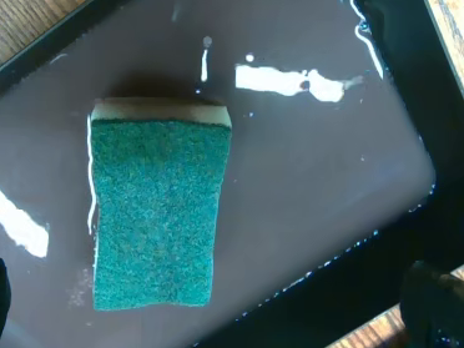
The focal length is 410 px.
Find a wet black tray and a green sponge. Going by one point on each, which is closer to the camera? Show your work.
Wet black tray: pixel (442, 233), depth ≈ 19.9 cm
Green sponge: pixel (159, 139), depth ≈ 15.4 cm
Compare the depths: 15.4 < 19.9
Closer to the camera: green sponge
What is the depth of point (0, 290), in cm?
9.3
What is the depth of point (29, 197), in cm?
18.7
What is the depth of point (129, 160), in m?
0.155
